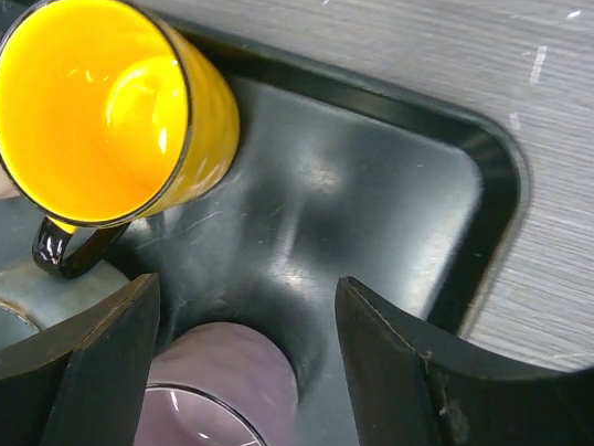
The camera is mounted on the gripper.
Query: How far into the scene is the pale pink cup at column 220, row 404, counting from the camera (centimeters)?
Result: 16.9
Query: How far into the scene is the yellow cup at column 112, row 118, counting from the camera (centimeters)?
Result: 22.9
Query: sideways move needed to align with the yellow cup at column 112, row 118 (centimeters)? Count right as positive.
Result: -7.2
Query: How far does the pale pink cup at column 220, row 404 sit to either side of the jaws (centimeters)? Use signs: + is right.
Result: -1.0
